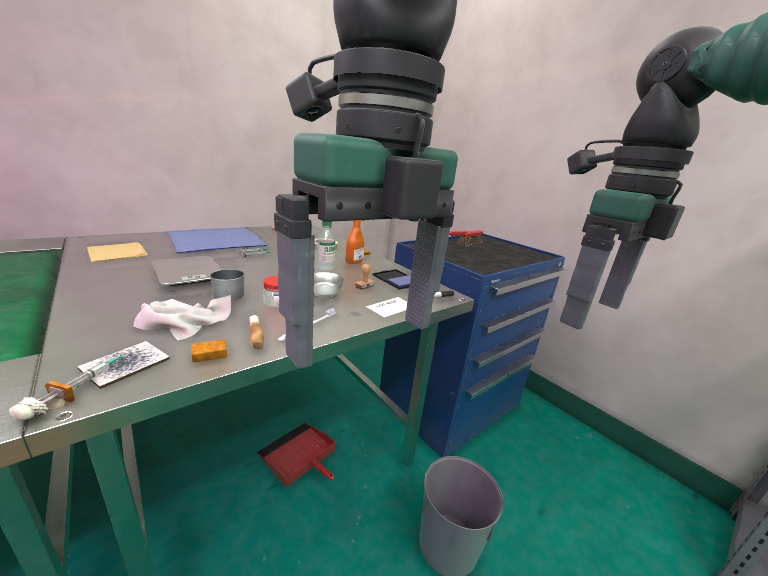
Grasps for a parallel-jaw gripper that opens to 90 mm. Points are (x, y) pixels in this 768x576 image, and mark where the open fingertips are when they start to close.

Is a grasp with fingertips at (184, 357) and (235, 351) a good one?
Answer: Yes

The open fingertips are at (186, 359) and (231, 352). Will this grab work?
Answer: Yes

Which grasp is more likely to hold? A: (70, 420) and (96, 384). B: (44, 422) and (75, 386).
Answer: B

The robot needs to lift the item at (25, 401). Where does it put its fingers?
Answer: [[40, 389], [47, 420]]

